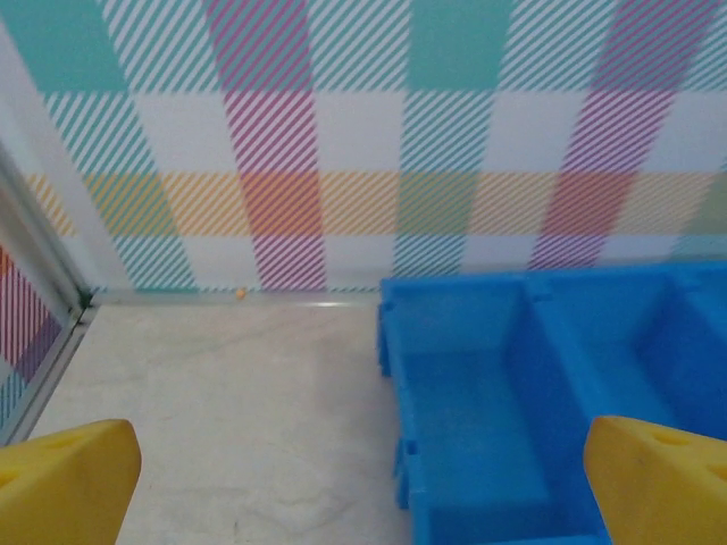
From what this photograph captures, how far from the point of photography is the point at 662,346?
1.499 feet

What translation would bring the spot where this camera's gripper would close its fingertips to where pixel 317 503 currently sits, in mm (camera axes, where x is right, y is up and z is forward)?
(-36, -170, 303)

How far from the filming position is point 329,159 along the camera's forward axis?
1.553ft

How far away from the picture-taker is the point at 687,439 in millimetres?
77

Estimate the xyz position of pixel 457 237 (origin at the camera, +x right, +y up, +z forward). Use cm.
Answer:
(12.2, 4.4, 54.5)

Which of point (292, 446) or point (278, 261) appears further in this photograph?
point (278, 261)

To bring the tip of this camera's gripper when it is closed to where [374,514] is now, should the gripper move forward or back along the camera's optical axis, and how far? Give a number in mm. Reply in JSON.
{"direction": "forward", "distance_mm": 297}

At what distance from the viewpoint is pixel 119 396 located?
18.61 inches

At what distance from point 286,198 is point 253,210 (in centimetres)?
4.3

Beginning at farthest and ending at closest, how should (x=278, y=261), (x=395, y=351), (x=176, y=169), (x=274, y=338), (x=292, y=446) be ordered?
(x=278, y=261), (x=274, y=338), (x=176, y=169), (x=292, y=446), (x=395, y=351)

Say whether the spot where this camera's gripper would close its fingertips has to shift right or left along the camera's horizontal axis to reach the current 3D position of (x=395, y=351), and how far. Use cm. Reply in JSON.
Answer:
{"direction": "right", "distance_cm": 3.3}

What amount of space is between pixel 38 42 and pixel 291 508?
1.544 ft

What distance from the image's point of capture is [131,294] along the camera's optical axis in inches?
23.52

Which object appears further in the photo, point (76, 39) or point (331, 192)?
point (331, 192)

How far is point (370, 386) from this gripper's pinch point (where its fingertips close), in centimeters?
39.8

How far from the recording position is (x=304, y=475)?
0.414 m

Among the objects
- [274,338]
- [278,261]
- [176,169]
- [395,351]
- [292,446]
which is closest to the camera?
[395,351]

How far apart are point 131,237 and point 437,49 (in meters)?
0.409

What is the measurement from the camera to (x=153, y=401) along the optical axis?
468 mm

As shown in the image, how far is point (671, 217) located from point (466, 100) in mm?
303

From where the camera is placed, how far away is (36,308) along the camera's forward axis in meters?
0.545

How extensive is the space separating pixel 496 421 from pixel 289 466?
0.209 m

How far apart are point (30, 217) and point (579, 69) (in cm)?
59.7

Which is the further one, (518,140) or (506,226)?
(506,226)

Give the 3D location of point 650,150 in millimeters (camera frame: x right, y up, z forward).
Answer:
(310, 130, 466)

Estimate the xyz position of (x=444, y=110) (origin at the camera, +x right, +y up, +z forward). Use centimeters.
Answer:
(8.6, 16.1, 43.7)

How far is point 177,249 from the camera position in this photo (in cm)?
55.6
